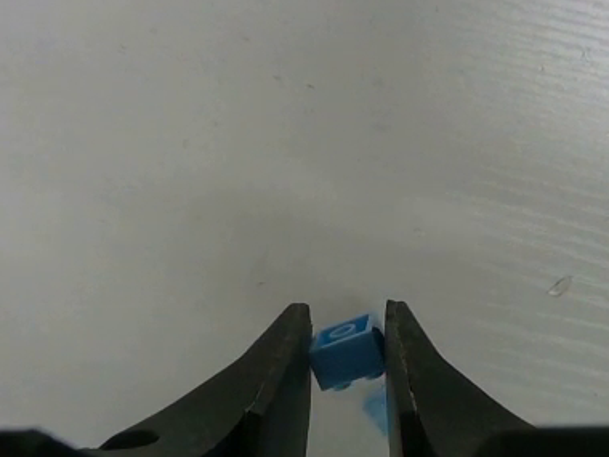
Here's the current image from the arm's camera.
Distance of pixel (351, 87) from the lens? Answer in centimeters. 17.9
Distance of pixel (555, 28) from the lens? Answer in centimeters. 16.1
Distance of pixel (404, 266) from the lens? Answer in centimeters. 17.8
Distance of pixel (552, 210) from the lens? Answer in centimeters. 16.5
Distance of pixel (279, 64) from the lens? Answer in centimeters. 18.4
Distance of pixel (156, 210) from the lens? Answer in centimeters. 20.0
